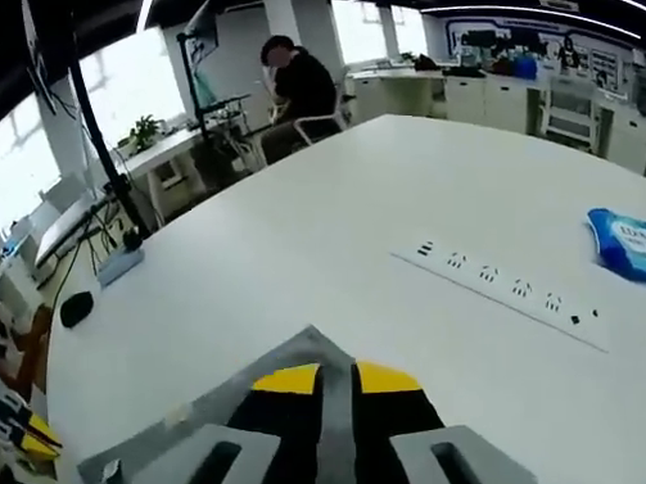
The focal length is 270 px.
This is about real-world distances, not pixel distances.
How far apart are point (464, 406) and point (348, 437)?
9.2 cm

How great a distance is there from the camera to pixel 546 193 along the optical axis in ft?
1.131

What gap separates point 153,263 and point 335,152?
490 mm

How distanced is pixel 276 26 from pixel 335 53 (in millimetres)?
1070

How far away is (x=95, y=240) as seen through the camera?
1858mm

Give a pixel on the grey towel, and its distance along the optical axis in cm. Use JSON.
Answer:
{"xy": [161, 439], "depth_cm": 17.4}

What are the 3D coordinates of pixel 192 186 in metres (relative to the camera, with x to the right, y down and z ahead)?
(-1.495, -0.629, 2.807)

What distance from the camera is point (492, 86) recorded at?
5.536ft

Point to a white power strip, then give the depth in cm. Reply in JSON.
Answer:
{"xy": [507, 293], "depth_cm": 23.2}

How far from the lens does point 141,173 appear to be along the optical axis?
5.191ft

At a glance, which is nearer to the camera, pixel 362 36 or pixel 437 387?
pixel 437 387

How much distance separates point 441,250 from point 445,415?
0.640 feet

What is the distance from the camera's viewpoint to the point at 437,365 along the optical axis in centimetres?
19.8

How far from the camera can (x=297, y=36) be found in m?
3.156

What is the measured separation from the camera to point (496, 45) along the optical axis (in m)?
3.297

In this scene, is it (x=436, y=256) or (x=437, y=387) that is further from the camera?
(x=436, y=256)

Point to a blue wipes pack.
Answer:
[632,242]

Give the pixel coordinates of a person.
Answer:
[297, 80]

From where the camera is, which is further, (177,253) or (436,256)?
(177,253)

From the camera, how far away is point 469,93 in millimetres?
1881

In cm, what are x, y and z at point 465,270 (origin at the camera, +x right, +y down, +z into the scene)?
(15.8, 3.1, 27.2)
